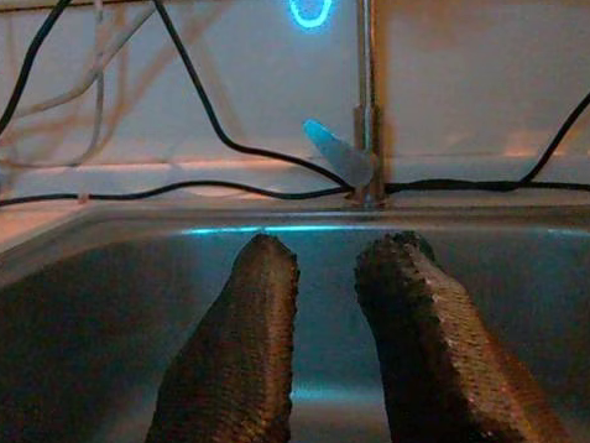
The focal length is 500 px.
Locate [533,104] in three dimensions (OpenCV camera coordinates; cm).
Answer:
(21.4, -10.5, 44.1)

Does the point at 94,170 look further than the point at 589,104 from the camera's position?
Yes

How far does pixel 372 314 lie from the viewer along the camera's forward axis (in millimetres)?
90

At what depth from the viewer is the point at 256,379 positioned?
0.063m

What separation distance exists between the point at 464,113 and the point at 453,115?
0.033 feet

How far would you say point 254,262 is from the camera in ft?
0.287

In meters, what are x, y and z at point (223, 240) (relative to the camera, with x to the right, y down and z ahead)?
(-0.062, 0.016, 0.425)

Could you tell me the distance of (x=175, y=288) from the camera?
16.77 inches

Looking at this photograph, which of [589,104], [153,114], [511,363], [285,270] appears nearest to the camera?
[511,363]

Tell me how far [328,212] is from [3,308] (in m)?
0.251

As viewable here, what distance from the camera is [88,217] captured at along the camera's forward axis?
0.451 meters

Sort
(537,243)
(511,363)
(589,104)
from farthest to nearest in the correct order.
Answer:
(589,104), (537,243), (511,363)

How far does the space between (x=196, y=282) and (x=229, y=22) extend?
9.40 inches

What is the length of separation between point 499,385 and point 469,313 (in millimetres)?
12

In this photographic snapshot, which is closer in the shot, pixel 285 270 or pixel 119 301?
pixel 285 270

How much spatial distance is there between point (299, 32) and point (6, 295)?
0.317m

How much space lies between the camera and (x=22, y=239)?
16.19 inches

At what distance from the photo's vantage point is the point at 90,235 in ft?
1.367

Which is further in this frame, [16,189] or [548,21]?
[16,189]

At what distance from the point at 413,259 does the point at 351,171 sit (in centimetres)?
33.0

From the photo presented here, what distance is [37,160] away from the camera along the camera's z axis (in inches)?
21.31

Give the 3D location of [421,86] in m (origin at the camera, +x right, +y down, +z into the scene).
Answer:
(0.115, -0.124, 0.451)

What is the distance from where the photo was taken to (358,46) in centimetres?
41.0
